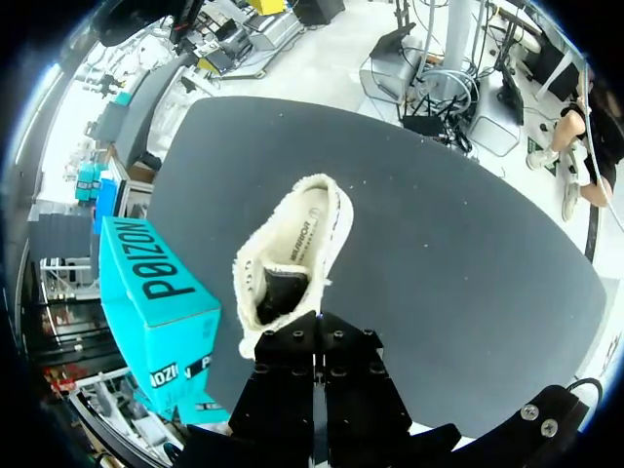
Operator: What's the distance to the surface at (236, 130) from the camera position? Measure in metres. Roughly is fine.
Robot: Around 0.33 m
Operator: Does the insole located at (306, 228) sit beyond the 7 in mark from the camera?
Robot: Yes
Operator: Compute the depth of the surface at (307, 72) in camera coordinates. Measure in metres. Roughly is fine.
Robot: Around 1.11 m
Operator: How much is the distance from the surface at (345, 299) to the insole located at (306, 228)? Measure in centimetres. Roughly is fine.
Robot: Around 10 cm
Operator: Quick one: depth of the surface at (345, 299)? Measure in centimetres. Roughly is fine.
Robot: Around 26 cm
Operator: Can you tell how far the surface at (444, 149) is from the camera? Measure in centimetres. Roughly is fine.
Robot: Around 22 cm
